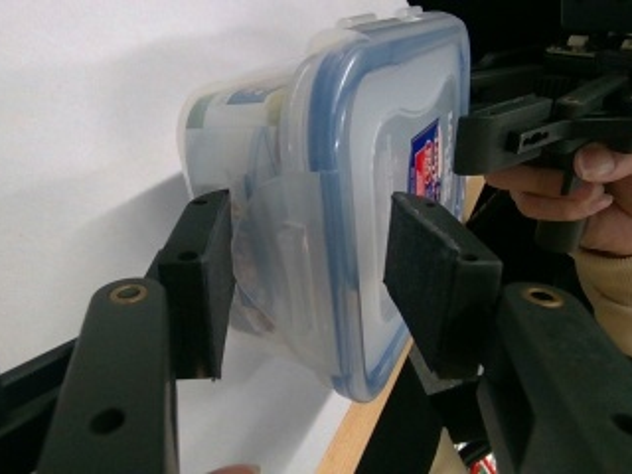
Need depth of the spot at 190,356 from the camera. Use metres. A rough figure will do.
Roughly 0.08 metres

Camera distance of the spot at 303,405? Use metres. A rough figure will do.
Roughly 0.15 metres

how far away is the spot at 423,224 from the camera in this shot
Use metres. A rough figure will do.
Roughly 0.09 metres

What distance separates the spot at 498,119 from the spot at 423,224? Use metres. A rough figure will do.
Roughly 0.10 metres

which of the spot at 275,354 and the spot at 502,445 does the camera see from farther away
The spot at 275,354

Estimate the distance from the camera to the spot at 573,236. Use metres. A rough figure will do.
Roughly 0.26 metres

